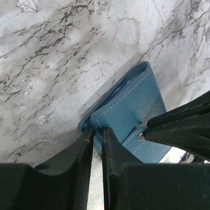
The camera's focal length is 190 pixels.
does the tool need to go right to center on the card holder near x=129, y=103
yes
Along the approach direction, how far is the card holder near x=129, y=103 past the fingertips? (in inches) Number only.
0.7
